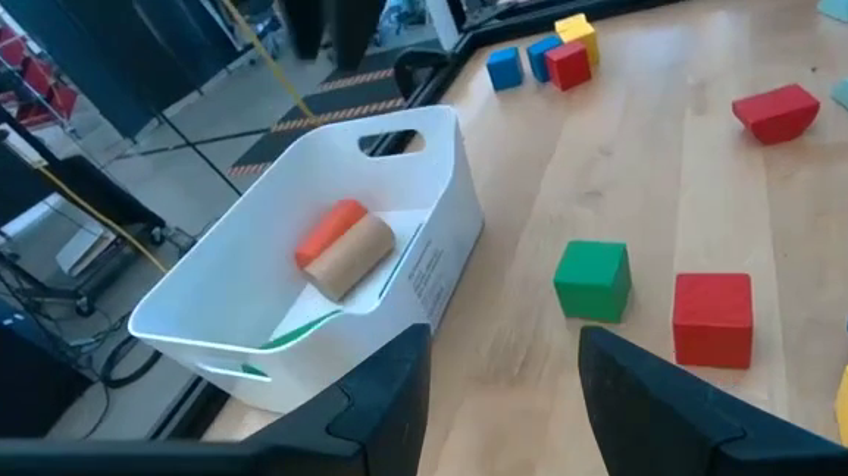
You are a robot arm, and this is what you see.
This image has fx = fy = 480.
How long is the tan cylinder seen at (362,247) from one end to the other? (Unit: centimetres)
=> Approximately 6.6cm.
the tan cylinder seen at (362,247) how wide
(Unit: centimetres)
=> Best guess: 3.0cm.
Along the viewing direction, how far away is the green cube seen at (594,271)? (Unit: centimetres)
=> Approximately 23.3cm.
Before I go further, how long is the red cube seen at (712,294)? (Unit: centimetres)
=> About 4.0cm, I think.
